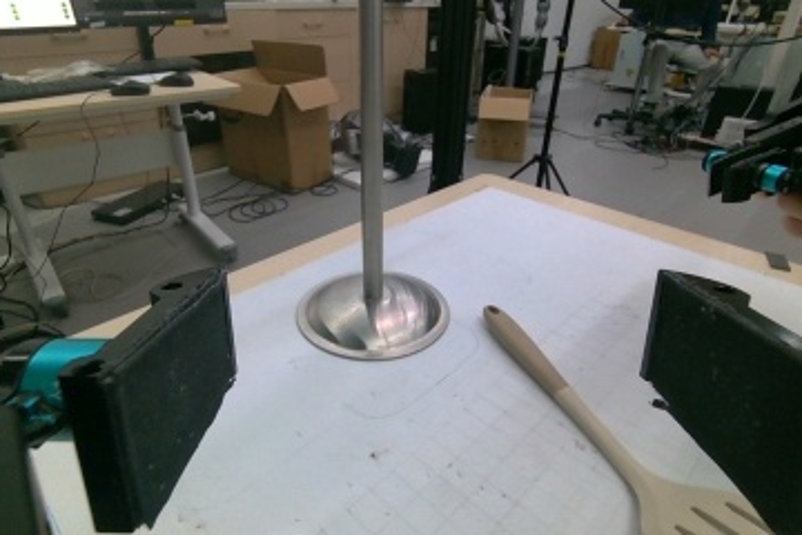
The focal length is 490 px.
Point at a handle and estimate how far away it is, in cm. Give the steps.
Position in the image: (522, 351)
Endpoints: (486, 307), (646, 492)
Span in pixels = sqrt((646 - 486)^2 + (492 - 307)^2) = 245 px
True span ≈ 19.9 cm
Depth = focal length * true span / span in pixels = 490 * 19.9 / 245 = 39.8 cm
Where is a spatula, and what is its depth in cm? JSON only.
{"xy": [682, 509], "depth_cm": 30.2}
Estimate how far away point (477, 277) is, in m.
0.541
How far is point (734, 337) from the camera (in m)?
0.070
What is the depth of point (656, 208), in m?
2.296
